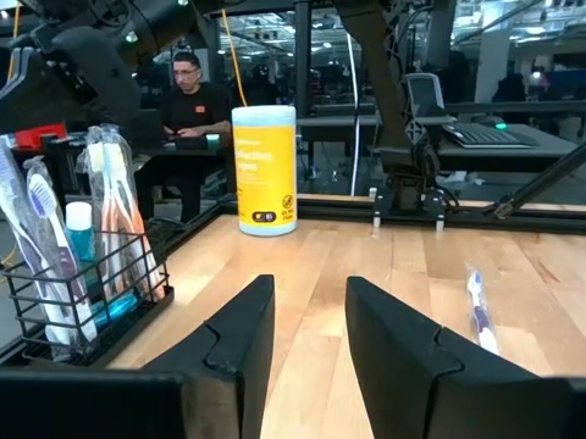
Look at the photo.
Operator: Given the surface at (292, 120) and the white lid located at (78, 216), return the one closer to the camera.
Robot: The white lid located at (78, 216) is nearer the lens.
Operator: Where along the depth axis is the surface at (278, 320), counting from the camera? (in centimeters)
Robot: It's roughly 44.1 cm from the lens.
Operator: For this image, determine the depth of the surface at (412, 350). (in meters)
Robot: I'd estimate 0.067 m.
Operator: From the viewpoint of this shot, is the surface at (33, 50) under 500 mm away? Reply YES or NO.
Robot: YES.
